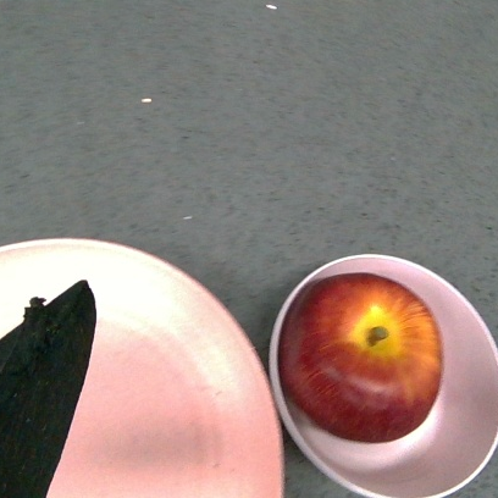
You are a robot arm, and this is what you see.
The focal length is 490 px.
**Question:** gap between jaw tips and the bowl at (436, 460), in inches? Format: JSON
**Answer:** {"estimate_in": 7.6}

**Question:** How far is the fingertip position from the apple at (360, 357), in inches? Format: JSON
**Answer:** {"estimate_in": 5.2}

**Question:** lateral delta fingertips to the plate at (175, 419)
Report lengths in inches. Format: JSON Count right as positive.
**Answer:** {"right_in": -1.9}

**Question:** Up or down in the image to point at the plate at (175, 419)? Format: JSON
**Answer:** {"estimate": "down"}

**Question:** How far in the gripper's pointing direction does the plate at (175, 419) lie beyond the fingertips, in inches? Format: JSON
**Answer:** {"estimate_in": 3.4}

